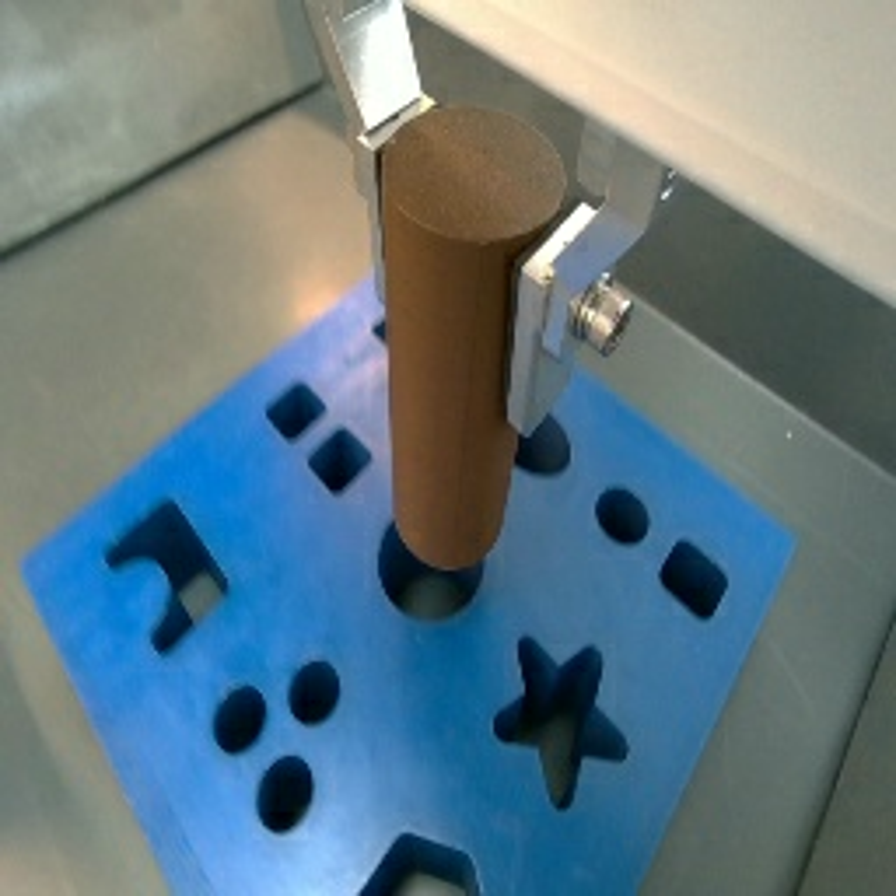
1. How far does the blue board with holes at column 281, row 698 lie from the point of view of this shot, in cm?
19 cm.
